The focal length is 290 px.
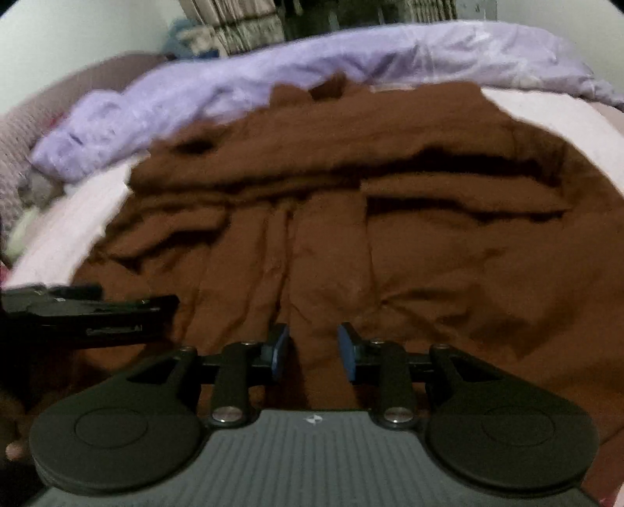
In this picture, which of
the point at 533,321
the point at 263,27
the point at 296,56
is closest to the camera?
the point at 533,321

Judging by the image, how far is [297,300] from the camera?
0.174 metres

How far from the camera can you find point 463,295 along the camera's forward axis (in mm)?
147

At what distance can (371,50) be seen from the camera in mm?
465

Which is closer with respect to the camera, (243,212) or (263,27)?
(243,212)

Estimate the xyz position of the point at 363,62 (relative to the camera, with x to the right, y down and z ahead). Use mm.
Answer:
(97, -392, 470)

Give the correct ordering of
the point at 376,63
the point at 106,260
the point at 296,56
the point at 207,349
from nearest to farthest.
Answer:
the point at 207,349, the point at 106,260, the point at 376,63, the point at 296,56

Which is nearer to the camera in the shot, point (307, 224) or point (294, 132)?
point (307, 224)

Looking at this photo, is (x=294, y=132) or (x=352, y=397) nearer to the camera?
(x=352, y=397)

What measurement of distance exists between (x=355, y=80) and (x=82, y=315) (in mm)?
574

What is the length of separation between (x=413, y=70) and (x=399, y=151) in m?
0.377

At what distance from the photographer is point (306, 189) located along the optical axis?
0.243 meters

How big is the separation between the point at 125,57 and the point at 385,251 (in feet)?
7.411

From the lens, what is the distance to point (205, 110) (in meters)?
0.553

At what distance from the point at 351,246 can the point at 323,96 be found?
0.315m

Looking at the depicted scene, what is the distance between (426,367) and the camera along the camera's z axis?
0.275ft

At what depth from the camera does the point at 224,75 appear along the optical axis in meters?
0.681

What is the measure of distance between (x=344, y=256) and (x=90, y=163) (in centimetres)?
86.9

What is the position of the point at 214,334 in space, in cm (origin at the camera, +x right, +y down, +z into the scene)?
(-6.1, 4.4, 16.6)

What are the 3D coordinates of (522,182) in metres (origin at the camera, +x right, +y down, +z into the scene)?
(0.172, -0.065, 0.189)

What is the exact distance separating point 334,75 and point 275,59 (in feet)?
1.200

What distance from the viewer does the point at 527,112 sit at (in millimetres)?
317

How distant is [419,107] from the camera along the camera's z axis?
0.823 feet
